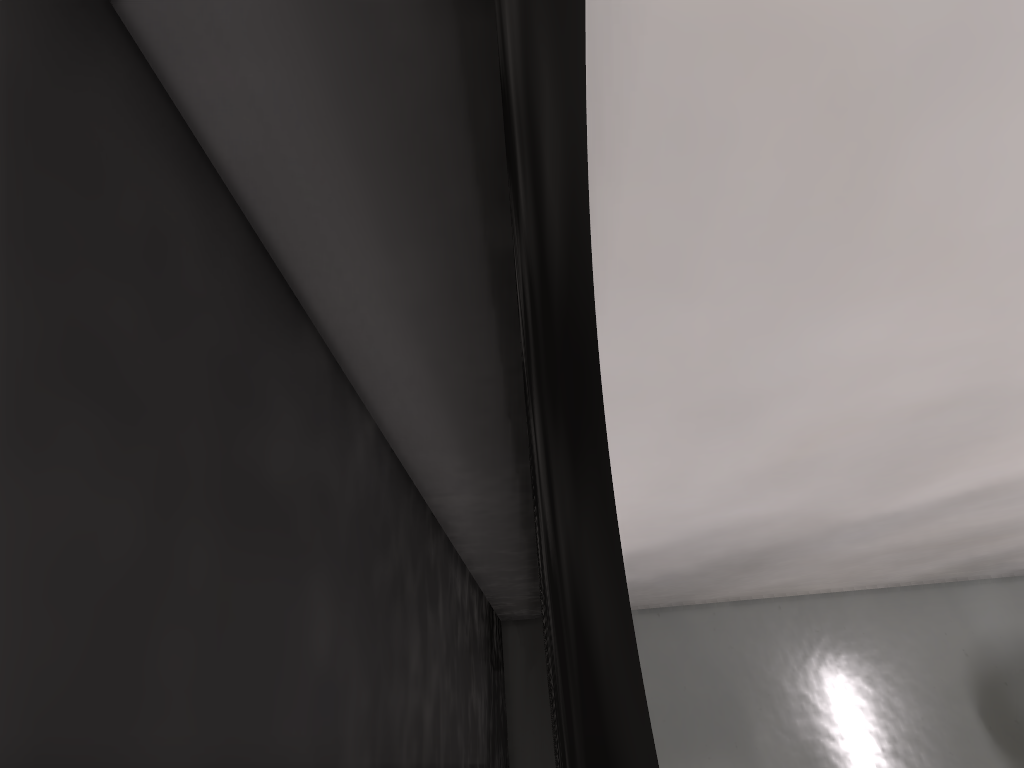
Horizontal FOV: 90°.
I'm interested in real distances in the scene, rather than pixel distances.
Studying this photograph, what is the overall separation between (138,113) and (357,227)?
0.08 meters

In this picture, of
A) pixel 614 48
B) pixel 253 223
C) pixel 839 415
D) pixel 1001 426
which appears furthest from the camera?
pixel 1001 426

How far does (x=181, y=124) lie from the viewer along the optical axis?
0.16 meters

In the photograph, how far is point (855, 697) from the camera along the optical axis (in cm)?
115.1

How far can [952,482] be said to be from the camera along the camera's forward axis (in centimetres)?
55.4

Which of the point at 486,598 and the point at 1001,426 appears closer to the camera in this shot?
the point at 1001,426

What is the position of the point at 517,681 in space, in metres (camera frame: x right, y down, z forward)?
(0.013, 0.696, 1.206)

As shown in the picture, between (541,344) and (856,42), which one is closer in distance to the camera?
(541,344)

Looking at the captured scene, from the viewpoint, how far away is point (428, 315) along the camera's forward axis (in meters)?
0.25

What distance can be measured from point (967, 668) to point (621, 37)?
5.275 feet

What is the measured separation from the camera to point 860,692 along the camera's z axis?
1156 millimetres

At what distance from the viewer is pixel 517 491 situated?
47.8 cm

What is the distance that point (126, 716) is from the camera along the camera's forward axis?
11.9cm

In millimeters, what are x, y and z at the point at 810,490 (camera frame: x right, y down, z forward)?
(313, 112, 541)

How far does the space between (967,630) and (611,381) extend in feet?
4.78

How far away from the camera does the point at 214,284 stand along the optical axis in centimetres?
17.0

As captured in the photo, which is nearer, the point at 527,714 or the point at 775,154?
the point at 775,154

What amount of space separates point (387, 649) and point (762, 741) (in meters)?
1.18

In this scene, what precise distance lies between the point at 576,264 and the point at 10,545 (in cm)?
12.5

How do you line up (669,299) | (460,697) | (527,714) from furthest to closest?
1. (527,714)
2. (460,697)
3. (669,299)

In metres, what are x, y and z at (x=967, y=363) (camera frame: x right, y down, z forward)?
(0.294, -0.013, 0.333)

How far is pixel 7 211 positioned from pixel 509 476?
0.37 meters

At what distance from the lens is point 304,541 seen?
219 mm
